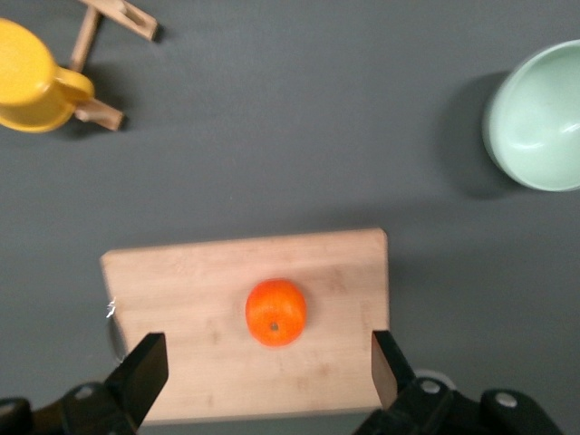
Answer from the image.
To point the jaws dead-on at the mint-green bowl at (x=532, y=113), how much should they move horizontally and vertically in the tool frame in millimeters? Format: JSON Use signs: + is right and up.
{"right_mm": 263, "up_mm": 158}
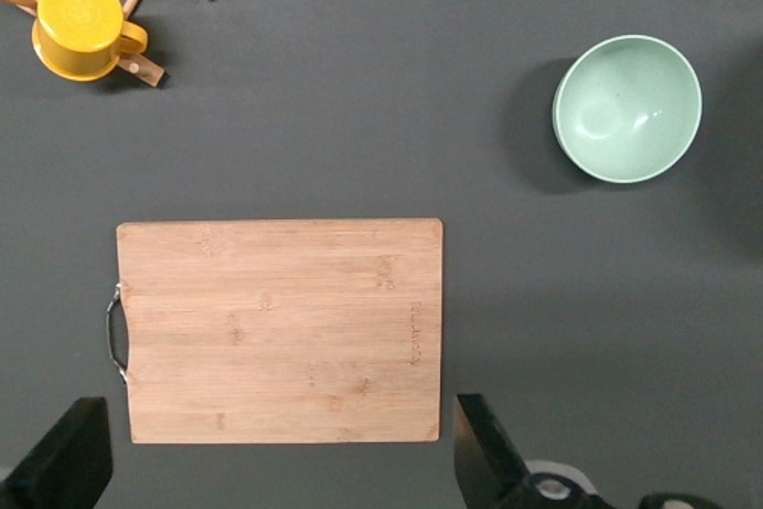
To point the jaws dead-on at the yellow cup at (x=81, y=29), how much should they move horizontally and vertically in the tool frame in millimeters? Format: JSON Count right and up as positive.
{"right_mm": -188, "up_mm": 183}
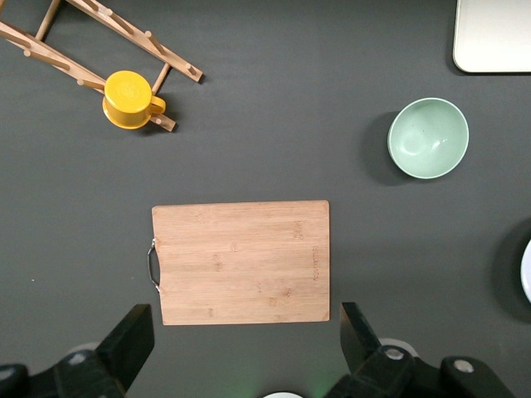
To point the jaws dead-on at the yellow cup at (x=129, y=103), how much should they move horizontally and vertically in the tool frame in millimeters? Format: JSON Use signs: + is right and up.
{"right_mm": -200, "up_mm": 184}
